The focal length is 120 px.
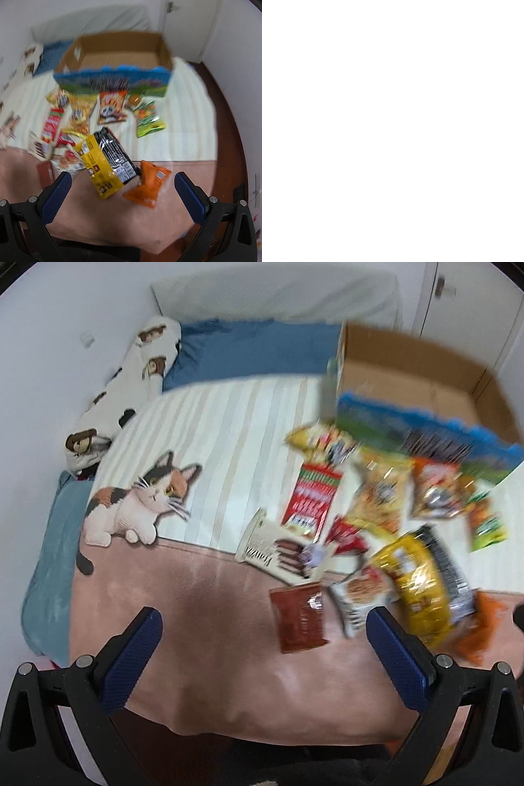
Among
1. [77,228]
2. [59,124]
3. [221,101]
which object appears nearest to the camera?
[77,228]

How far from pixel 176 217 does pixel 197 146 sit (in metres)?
0.213

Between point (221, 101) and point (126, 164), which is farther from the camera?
point (221, 101)

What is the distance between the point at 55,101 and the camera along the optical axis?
365 millimetres

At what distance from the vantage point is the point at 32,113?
1.196 feet

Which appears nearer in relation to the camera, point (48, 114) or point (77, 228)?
point (77, 228)

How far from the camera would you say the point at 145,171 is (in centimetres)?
30.2

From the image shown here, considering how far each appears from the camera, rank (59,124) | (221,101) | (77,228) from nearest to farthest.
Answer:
(77,228)
(59,124)
(221,101)

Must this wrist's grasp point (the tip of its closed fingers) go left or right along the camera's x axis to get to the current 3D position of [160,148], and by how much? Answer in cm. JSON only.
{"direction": "right", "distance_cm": 8.6}

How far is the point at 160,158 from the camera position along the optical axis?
0.318 m

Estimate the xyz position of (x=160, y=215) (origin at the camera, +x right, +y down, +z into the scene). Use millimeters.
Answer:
(85, 229, 277)

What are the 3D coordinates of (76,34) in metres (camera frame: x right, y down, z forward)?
(-0.633, -1.206, 1.088)

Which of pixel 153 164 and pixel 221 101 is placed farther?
pixel 221 101

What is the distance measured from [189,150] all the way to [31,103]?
0.588 meters

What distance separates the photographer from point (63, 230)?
0.252m

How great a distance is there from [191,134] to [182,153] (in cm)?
6.0

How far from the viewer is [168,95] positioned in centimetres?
38.7

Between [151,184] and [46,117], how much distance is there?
400 mm

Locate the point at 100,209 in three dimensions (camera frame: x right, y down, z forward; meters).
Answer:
(-0.079, 0.211, 0.282)

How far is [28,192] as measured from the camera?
0.916 feet

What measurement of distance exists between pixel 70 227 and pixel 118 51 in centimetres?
65.9

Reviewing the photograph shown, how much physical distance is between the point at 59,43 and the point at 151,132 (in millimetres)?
1627

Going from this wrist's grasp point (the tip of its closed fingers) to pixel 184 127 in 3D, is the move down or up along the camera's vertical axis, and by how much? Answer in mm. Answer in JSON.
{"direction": "up", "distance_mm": 54}

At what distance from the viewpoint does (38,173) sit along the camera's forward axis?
0.299m

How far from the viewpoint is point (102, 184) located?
0.294 meters

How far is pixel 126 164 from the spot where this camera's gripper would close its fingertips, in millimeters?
188

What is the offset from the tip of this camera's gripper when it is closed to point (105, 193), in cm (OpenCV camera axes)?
(-5.5, 12.0, 16.2)
